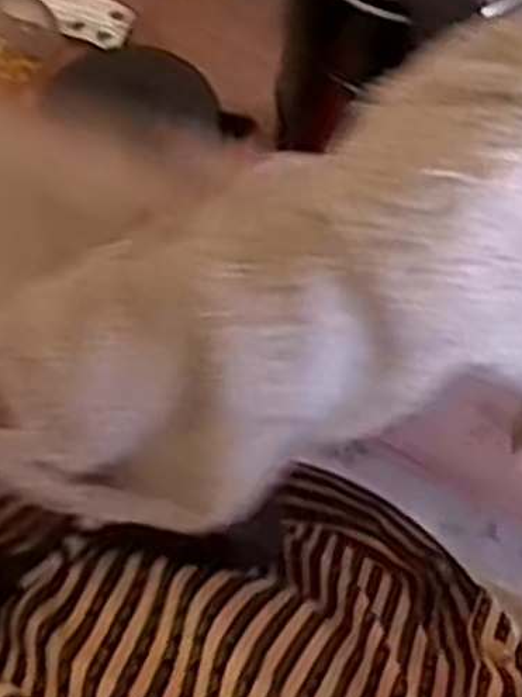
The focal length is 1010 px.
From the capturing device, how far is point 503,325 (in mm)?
262

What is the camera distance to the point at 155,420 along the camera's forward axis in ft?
1.05

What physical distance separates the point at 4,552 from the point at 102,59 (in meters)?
0.29

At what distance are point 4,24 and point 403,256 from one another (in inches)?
21.42

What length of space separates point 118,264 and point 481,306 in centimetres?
12.5

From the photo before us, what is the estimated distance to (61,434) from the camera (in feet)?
1.05

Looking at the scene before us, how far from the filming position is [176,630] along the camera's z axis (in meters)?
0.33

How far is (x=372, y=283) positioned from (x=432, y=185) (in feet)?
0.10

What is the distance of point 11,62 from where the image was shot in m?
0.72

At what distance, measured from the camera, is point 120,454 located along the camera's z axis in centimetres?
32.5

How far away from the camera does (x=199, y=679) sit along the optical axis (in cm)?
31.0

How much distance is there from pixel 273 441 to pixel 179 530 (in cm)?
4.5

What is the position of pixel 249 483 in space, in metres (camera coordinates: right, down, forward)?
(-0.003, 0.041, 0.317)

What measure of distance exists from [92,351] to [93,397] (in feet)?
0.05

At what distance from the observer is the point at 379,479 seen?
650mm

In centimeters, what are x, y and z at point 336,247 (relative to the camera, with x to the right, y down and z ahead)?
(2.0, -2.7, 26.2)

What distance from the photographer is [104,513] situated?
0.33 meters

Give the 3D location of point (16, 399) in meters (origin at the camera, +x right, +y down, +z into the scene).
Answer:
(-0.074, 0.015, 0.324)
